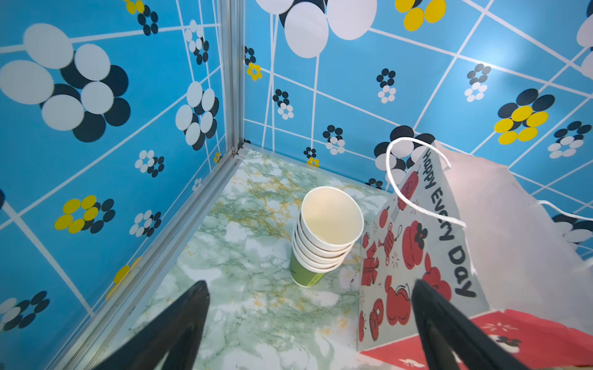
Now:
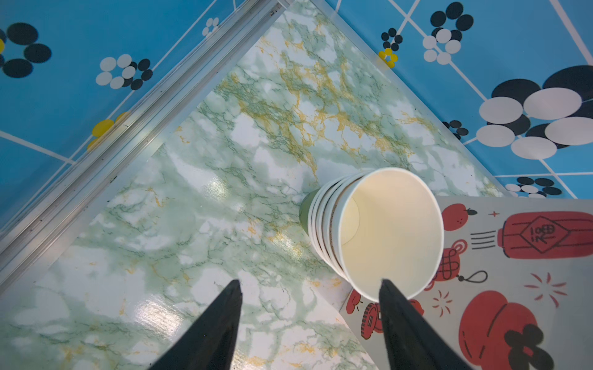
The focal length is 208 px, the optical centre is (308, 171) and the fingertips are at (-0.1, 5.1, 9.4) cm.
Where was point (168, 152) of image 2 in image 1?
[180, 266]
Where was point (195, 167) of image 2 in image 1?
[202, 269]
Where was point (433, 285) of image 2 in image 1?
[388, 256]
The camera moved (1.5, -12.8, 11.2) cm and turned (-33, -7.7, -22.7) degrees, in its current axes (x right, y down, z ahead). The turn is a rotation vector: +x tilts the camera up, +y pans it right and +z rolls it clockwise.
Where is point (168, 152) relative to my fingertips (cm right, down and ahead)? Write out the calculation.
Same point in image 1: (180, 266)
Lens distortion: small, but non-square pixels can throw off triangulation
Depth by eye ≈ 27.3 cm
Right of the camera ≈ -18.6 cm
Down from the camera ≈ -2.3 cm
From the fingertips = (right, down, depth) - fingertips = (-18.6, -2.3, 27.3) - (-0.1, 5.1, 9.4) = (-18.5, -7.4, 17.9) cm
Would the fingertips close on that exact spot? no
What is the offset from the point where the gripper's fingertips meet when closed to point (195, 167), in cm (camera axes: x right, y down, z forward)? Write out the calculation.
Same point in image 1: (202, 269)
Lens distortion: small, but non-square pixels can throw off triangulation
Depth by eye ≈ 28.0 cm
Right of the camera ≈ -15.4 cm
Down from the camera ≈ -0.5 cm
From the fingertips = (right, down, depth) - fingertips = (-15.4, -0.5, 28.0) - (-0.1, 5.1, 9.4) = (-15.3, -5.6, 18.6) cm
Would the fingertips close on that exact spot? no
